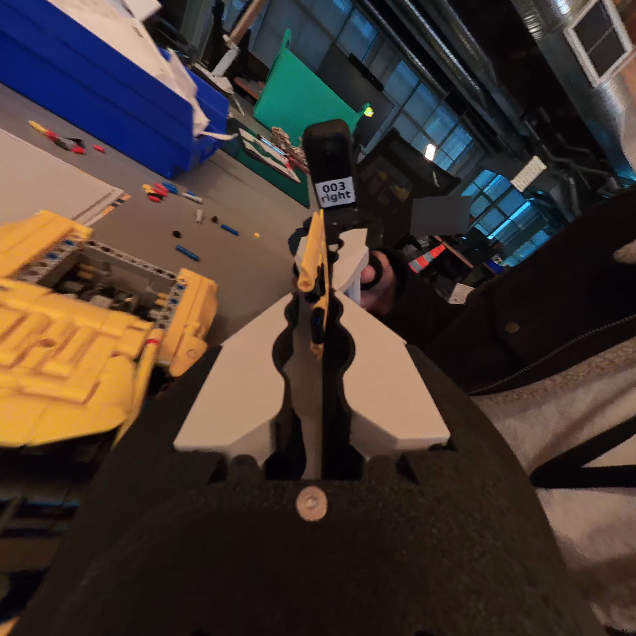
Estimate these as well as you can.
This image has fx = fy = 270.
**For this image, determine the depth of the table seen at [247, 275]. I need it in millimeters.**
Around 328 mm

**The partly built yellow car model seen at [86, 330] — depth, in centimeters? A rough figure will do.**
Around 11 cm

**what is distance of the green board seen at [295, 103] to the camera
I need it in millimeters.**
Around 1079 mm

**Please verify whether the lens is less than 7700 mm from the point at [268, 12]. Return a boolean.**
True

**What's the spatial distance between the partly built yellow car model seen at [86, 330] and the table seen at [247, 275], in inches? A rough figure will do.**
Around 9 in

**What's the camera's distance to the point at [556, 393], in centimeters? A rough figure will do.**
Around 25 cm

